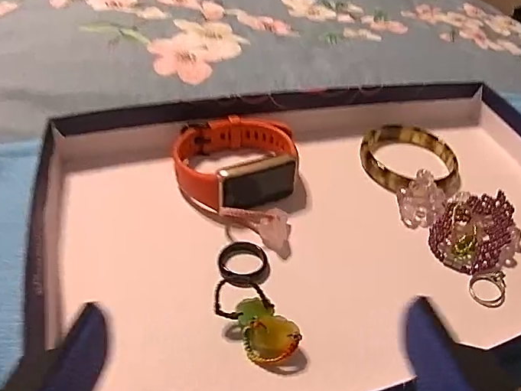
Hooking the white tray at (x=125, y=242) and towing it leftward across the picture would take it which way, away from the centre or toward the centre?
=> Away from the centre
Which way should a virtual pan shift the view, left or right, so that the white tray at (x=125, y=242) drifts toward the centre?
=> Left
